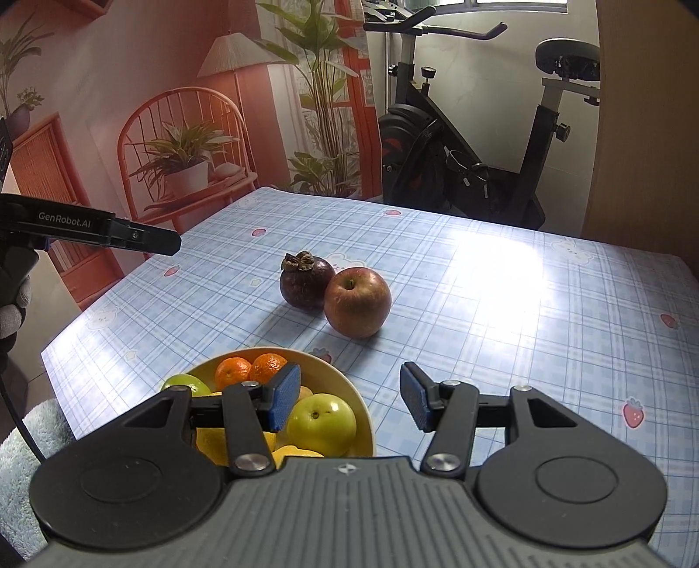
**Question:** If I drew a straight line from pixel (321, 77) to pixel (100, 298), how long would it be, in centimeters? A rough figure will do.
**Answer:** My estimate is 95 centimeters.

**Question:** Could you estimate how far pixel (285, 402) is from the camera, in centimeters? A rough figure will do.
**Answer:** It's 11 centimeters away.

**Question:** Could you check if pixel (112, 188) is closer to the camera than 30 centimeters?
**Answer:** nope

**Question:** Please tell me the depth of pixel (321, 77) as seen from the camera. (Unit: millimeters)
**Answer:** 939 millimeters, roughly.

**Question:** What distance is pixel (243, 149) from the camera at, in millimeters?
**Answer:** Roughly 931 millimeters.

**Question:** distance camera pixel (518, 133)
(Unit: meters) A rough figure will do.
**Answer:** 1.06 meters.

